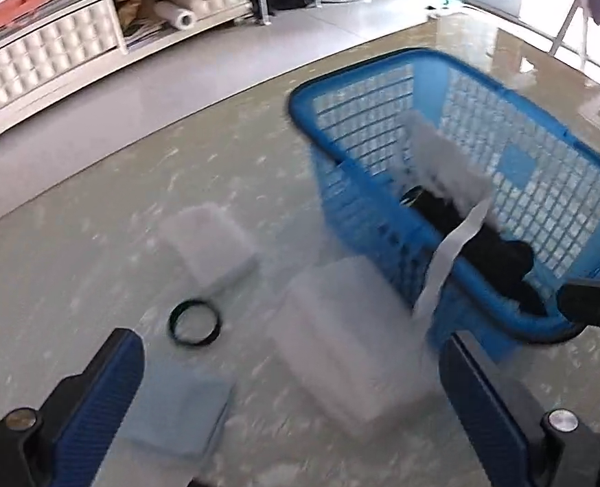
> Find the depth of the spot at pixel (393, 267).
30.3 centimetres
> Could you estimate how far the spot at pixel (577, 85) is from the camera?
54.3 centimetres
> Does the spot at pixel (244, 239) lie beyond 20 centimetres of the camera?
yes
> Tell me the distance between the camera and the spot at pixel (116, 105).
133.5 centimetres
> depth from camera for the spot at pixel (234, 387)
30.9 centimetres
> What's the depth to the spot at pixel (297, 365)?
30.9 centimetres
> Along the viewing direction, how far away is the spot at pixel (132, 314)?
35.2 centimetres
